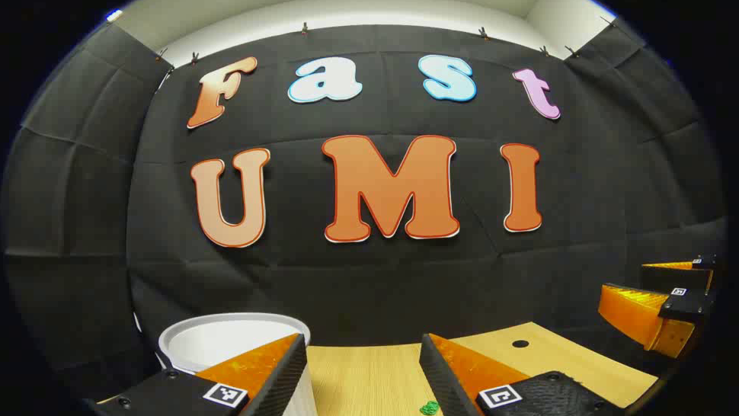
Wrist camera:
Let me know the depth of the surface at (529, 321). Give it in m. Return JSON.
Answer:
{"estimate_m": 0.61}
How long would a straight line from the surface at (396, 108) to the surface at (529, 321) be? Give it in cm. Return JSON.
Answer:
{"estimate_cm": 87}
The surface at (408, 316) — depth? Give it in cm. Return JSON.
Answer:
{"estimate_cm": 60}
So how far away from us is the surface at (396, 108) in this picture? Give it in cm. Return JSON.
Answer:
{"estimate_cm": 61}
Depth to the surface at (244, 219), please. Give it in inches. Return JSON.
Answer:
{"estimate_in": 23}
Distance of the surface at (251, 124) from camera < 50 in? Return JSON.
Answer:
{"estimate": true}
